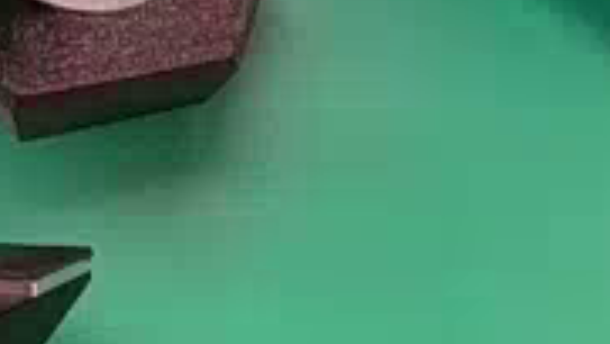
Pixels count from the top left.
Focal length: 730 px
Measured from the camera, the point at column 456, row 119 is 0.251 m away.
Seen from the camera, the point at column 214, row 241 lies at a depth of 0.224 m.
The point at column 456, row 119 lies at a distance from the point at column 210, row 234 of about 0.092 m.
In the real scene, the point at column 146, row 52 and the point at column 214, row 241 are separated by 0.068 m, point to point.
Between the point at column 146, row 52 and the point at column 210, row 234, the more distant from the lens is the point at column 210, row 234.
The camera's distance to the point at column 375, row 295 comes out to 0.237 m.
In this image, the depth of the point at column 540, row 305 is roughly 0.254 m.
From the lens, the point at column 436, row 301 is about 0.243 m away.
